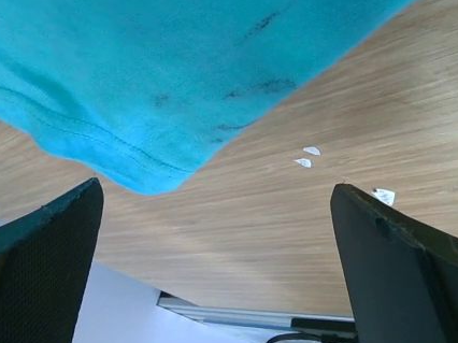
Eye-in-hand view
Query: How far in the gripper's pointing direction does the turquoise cloth at column 127, row 17 lie beyond the fingertips?
a) 0.11 m b) 0.05 m c) 0.25 m d) 0.02 m
Result: d)
Query: what sideways move puts the gripper in line with the turquoise cloth at column 127, row 17?
a) right by 0.03 m b) left by 0.03 m
Result: b)
